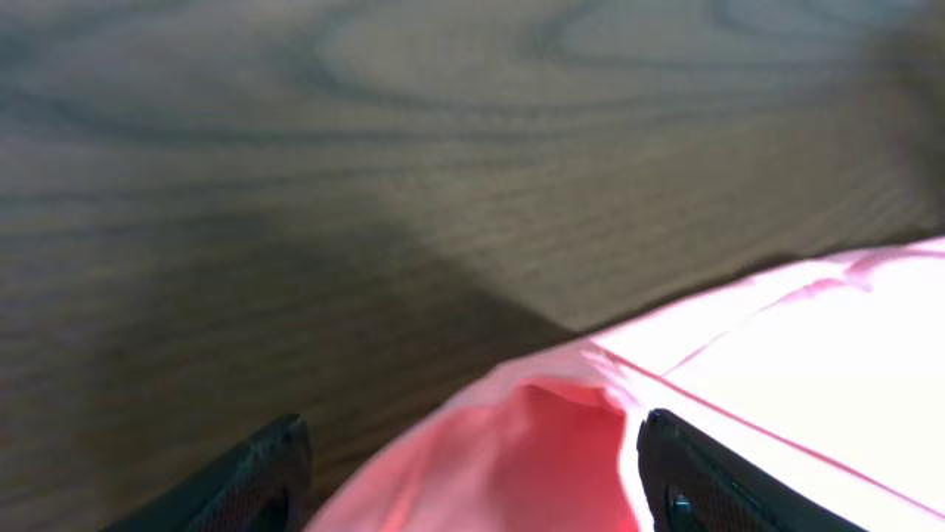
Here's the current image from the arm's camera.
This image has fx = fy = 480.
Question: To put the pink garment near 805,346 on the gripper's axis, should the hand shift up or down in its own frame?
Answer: Move down.

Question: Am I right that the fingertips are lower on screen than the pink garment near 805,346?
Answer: Yes.

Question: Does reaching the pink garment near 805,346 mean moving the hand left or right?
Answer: The answer is right.

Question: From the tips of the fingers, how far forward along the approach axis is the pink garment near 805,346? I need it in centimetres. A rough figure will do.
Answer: 9 cm forward.

